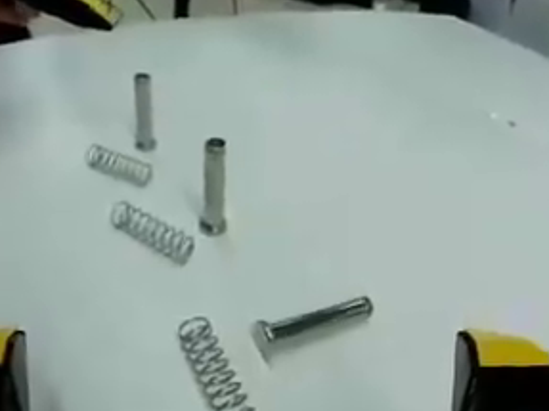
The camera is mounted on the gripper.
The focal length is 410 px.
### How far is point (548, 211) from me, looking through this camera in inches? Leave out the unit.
11.7

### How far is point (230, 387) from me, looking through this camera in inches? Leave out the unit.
6.4

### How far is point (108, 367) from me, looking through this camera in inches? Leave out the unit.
6.2

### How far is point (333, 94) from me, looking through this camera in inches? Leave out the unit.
16.9

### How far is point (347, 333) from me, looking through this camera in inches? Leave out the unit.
7.5

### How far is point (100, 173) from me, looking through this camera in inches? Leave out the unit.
10.6

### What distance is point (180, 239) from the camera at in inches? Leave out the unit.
8.8

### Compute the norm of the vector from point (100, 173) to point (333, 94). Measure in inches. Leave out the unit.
10.5

